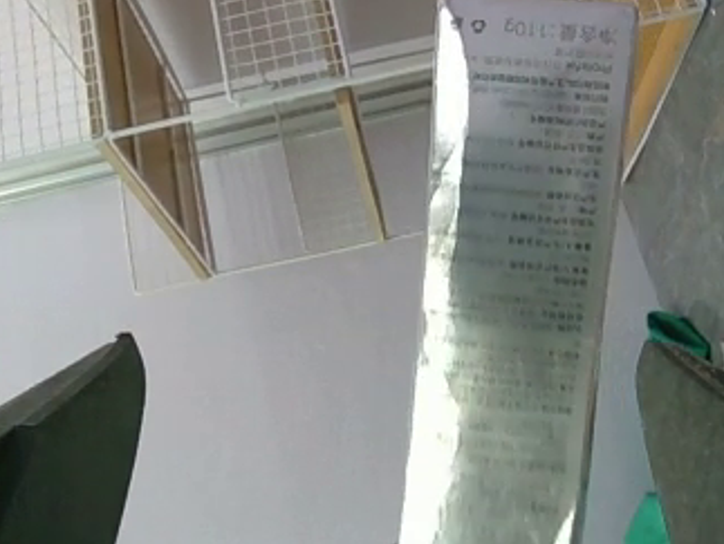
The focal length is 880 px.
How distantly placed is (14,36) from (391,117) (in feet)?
1.313

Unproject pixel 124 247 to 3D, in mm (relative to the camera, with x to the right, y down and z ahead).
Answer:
(-256, -27, 960)

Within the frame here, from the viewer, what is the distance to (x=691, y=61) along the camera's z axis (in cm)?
61.7

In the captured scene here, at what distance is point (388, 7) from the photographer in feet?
2.777

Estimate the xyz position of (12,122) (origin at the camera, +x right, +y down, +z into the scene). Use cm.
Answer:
(-35.1, -15.2, 88.9)

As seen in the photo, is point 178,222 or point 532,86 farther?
point 178,222

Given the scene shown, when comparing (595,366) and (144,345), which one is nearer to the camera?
(595,366)

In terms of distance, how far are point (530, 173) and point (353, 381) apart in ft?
2.361

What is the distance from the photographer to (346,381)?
35.34 inches

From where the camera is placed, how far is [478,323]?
202mm

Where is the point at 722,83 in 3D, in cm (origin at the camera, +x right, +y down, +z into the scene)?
(24.4, -12.7, 57.6)

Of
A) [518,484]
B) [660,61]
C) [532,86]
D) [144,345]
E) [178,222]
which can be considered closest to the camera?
[532,86]

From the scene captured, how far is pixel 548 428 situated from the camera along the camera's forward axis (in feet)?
0.672

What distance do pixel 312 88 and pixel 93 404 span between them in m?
0.477

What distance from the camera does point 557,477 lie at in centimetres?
20.8

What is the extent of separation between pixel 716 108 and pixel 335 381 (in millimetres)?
467

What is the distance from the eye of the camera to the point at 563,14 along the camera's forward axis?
18.4 cm

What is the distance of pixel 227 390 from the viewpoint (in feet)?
2.975

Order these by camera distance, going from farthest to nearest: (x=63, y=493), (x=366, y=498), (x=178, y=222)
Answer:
(x=366, y=498), (x=178, y=222), (x=63, y=493)

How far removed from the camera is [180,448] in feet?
2.942

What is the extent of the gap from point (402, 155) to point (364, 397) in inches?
10.58

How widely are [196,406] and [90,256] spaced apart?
0.674ft
